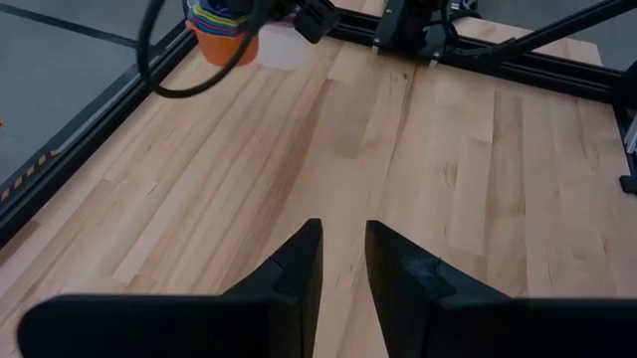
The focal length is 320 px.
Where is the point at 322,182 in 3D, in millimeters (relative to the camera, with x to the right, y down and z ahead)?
(3, 0, 427)

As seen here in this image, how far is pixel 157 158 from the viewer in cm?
43.5

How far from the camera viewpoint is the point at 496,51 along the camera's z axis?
0.54 m

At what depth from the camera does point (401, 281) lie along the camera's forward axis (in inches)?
2.97

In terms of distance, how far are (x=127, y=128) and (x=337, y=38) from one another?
0.40 meters

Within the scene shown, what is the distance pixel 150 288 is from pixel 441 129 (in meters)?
0.44

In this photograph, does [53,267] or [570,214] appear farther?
[570,214]

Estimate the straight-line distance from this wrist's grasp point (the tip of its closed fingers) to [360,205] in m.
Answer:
0.30

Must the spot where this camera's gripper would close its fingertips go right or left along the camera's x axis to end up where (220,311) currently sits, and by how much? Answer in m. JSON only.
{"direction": "left", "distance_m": 0.021}

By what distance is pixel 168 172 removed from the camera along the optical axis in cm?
42.3

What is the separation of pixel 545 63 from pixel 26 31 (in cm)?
278.1

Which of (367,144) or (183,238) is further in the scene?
(367,144)

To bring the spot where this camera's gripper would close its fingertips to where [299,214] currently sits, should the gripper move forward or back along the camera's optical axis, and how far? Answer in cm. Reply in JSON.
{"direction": "forward", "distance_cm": 29.0}

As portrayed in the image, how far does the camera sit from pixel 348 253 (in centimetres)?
37.4

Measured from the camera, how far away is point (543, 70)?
0.56 m

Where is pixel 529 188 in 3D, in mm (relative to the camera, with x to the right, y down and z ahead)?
(285, 8, 438)

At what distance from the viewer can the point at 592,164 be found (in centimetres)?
46.7

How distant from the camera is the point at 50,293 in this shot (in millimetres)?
333

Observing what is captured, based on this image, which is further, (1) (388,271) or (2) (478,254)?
(2) (478,254)

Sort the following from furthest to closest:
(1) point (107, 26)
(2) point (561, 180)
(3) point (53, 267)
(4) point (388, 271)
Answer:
(1) point (107, 26)
(2) point (561, 180)
(3) point (53, 267)
(4) point (388, 271)

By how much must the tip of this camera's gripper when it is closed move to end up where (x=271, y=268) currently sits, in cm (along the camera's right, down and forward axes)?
(-2.1, -0.1, -4.0)

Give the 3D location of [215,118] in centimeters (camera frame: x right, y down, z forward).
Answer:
(-15.8, -9.5, 48.2)

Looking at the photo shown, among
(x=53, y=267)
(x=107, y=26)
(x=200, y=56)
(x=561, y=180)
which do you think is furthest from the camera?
(x=107, y=26)

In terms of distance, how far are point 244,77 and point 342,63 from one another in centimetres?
17.4

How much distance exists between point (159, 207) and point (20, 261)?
0.15 metres

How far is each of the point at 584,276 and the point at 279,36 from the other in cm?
59.4

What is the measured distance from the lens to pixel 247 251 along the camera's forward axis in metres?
0.37
